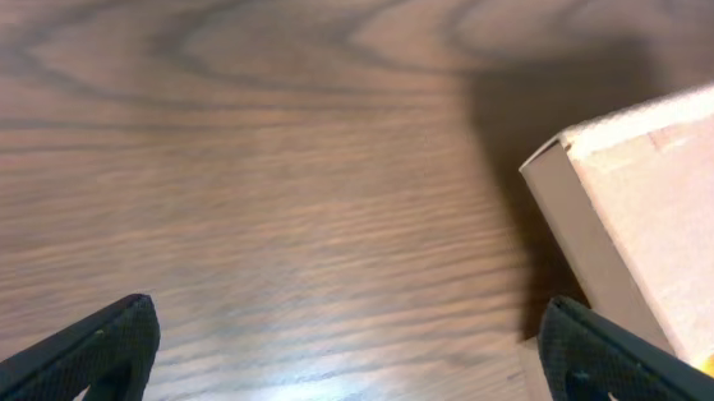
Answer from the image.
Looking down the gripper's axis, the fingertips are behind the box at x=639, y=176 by 6.1 inches.
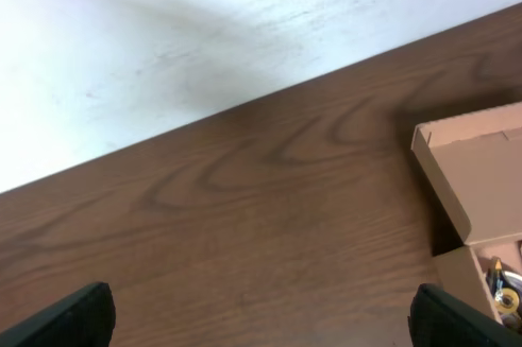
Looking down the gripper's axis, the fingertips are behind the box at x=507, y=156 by 12.0 inches.
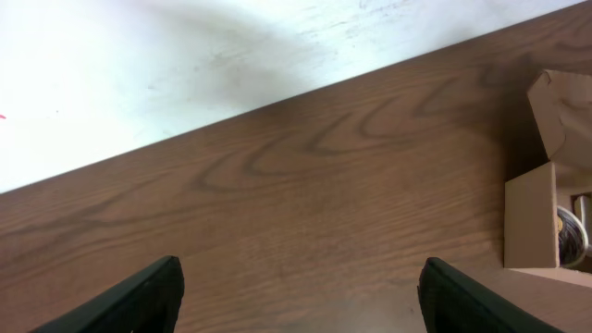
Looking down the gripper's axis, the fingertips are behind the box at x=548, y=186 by 10.2 inches.
